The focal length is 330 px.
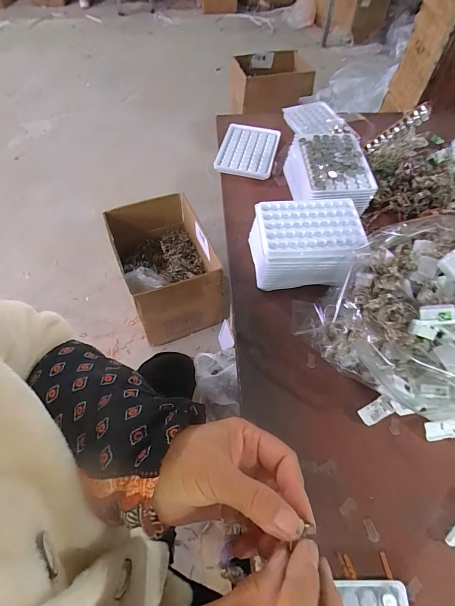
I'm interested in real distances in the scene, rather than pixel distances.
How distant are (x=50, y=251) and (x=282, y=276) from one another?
1313 mm

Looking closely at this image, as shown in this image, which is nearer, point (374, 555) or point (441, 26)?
point (374, 555)

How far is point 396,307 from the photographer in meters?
0.311

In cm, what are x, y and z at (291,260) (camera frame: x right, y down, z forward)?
(7.6, -5.1, 39.0)

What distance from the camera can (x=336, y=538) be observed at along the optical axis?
0.971 feet

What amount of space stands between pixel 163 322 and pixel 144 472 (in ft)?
2.788

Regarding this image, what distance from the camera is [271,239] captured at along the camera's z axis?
393 mm

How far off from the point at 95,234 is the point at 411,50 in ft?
4.768

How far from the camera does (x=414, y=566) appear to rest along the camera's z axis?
286 millimetres

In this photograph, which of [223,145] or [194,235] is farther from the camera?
[194,235]

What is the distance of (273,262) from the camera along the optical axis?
0.391 meters

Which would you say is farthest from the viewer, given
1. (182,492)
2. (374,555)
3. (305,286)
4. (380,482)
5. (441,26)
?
(441,26)

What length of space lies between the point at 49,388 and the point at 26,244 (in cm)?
142.9

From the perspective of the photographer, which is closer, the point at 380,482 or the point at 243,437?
the point at 243,437

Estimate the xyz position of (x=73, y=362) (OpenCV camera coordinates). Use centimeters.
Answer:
(-13.7, 5.3, 29.3)

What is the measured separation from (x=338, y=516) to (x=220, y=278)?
768 millimetres

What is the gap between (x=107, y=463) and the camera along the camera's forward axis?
217mm

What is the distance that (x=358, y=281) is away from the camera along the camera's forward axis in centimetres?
36.9

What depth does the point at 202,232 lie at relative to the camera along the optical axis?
44.08 inches

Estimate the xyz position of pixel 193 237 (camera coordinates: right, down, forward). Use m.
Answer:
(-0.123, -0.235, 1.180)

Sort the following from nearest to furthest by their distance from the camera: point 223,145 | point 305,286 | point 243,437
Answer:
1. point 243,437
2. point 305,286
3. point 223,145

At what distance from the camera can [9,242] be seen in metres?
1.439

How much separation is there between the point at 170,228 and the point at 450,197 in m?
0.940
